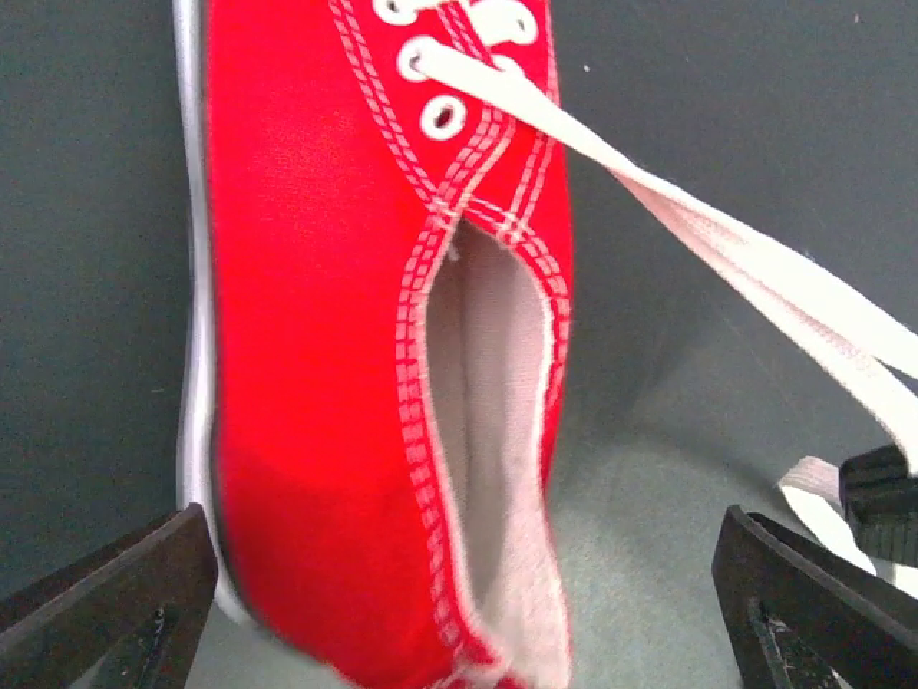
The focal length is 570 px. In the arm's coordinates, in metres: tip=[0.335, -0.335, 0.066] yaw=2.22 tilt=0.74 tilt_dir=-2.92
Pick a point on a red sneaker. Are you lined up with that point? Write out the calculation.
Red sneaker: pixel (383, 218)
Spot straight below the gripper: (461, 543)
Gap right in the picture ≈ -0.016 m
Gap up in the picture ≈ 0.057 m
Picture right, in the arm's axes = (cos(yaw), sin(yaw)) = (cos(2.22), sin(2.22)) = (-0.605, 0.797)
Picture up, in the arm's axes = (-sin(yaw), cos(yaw)) = (-0.797, -0.605)
Move = gap right × picture right + gap up × picture up = -0.016 × (-0.605, 0.797) + 0.057 × (-0.797, -0.605) = (-0.036, -0.047) m
Goal = tip + move = (0.335, -0.335) + (-0.036, -0.047) = (0.299, -0.382) m
Distance to move = √((-0.036)² + (-0.047)²) = 0.059 m
Lined up (within 0.02 m)? 0.059 ≥ 0.02, so no
